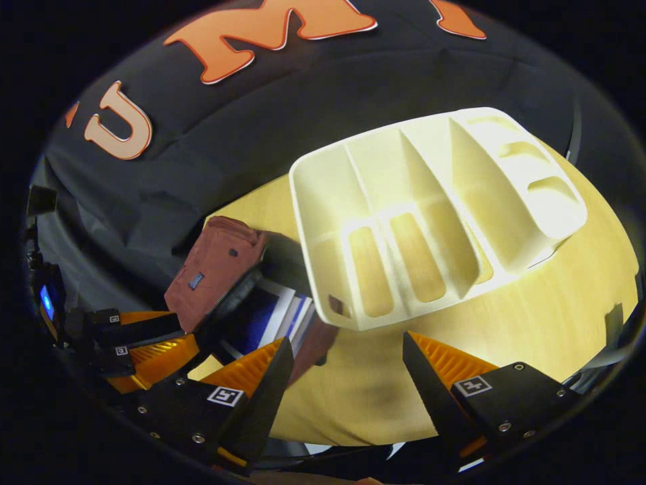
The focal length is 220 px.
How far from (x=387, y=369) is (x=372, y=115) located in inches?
22.93

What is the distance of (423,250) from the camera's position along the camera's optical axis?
0.998 ft

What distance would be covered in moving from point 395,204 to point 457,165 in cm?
13.2

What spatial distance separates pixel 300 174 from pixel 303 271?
0.161 metres

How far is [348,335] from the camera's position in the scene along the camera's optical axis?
27.7cm

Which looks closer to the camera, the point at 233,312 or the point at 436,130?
the point at 436,130

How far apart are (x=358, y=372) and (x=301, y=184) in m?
0.302

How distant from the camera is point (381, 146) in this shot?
251 millimetres

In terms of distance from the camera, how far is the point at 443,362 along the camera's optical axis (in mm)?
85

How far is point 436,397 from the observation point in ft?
0.210

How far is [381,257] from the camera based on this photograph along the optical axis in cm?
33.5

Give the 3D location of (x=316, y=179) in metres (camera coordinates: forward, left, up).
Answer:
(0.292, 0.010, 0.100)

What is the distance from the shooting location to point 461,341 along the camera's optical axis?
21.1 centimetres

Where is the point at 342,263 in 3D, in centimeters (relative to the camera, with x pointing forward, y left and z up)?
(34.4, -3.2, -3.7)

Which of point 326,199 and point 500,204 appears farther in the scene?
point 326,199

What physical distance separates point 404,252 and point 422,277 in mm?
54

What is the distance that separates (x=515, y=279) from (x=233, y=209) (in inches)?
27.48

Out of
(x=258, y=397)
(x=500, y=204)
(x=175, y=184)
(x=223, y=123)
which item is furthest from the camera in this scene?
(x=175, y=184)

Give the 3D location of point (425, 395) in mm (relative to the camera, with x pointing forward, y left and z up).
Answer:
(76, -52, -91)

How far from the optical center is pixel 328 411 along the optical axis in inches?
8.65

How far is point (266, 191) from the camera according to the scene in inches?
22.80

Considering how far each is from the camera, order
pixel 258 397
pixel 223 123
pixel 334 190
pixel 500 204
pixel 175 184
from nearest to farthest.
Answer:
pixel 258 397 → pixel 500 204 → pixel 334 190 → pixel 223 123 → pixel 175 184
